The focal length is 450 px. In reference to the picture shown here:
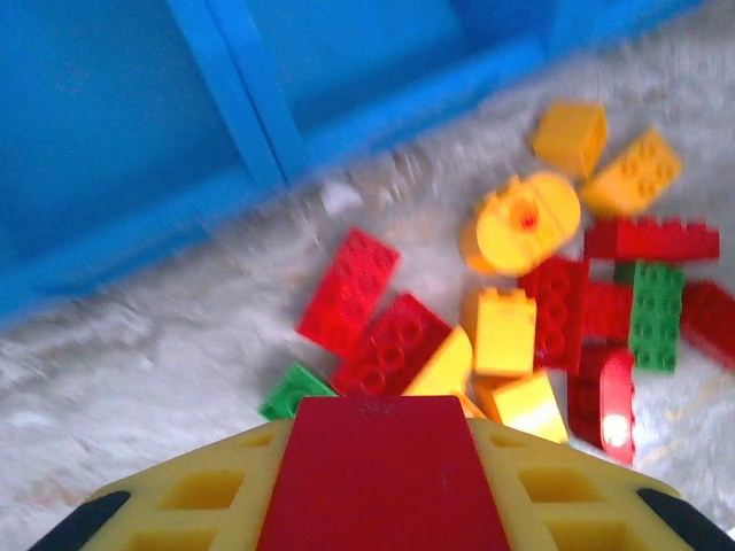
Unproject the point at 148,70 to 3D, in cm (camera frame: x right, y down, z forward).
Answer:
(-12.3, -11.3, 24.4)

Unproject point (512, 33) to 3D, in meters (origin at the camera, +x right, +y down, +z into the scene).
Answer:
(0.073, -0.126, 0.232)

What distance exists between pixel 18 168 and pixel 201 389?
15.0 centimetres

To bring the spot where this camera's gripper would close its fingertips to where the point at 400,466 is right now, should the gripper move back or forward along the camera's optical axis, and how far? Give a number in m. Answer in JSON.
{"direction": "back", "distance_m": 0.022}

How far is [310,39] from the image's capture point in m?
0.256

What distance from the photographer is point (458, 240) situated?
0.264m

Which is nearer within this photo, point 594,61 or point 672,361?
point 672,361

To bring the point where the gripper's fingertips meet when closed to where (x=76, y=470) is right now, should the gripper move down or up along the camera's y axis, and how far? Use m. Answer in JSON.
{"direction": "down", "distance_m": 0.067}

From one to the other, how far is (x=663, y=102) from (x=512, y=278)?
15.6 centimetres

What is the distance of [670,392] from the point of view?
28.0cm

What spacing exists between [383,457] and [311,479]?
1.2cm

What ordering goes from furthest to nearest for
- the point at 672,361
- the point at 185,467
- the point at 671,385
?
the point at 671,385 > the point at 672,361 > the point at 185,467

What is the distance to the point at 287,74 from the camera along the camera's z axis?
0.831 feet

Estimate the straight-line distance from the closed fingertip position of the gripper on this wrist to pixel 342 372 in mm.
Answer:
143

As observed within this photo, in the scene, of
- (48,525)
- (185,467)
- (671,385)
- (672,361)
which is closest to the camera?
(185,467)

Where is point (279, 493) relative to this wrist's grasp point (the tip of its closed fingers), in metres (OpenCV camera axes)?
(-0.015, -0.003, -0.027)

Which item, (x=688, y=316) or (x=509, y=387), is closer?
(x=509, y=387)

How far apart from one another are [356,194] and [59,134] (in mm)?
162

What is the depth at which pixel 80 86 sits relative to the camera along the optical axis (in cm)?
23.9

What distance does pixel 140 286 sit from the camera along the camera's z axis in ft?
0.792

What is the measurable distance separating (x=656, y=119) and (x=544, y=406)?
0.652 feet

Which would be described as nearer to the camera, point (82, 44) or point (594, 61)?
point (82, 44)

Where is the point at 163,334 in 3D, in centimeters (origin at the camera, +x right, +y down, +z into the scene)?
(-11.3, 3.2, 24.2)

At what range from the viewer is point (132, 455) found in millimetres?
238

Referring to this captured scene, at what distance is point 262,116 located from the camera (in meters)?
0.171

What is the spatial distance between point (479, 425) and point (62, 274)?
0.183 meters

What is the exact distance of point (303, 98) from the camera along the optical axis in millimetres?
254
